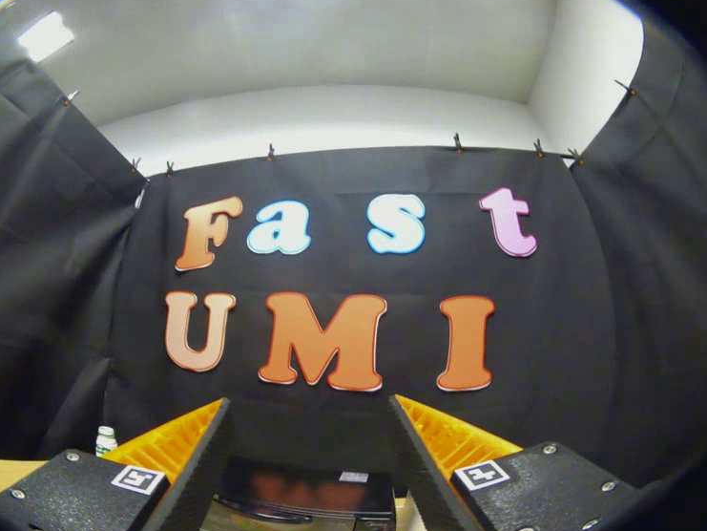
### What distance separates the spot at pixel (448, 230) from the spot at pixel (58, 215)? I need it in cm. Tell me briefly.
136.9 cm or so.

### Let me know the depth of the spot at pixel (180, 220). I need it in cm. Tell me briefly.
Around 112.6 cm.

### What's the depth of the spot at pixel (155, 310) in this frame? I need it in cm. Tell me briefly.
Roughly 93.1 cm from the viewpoint.

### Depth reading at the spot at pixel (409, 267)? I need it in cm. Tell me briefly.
90.4 cm or so.

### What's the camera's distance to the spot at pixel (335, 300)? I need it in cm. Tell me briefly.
About 87.8 cm from the camera.

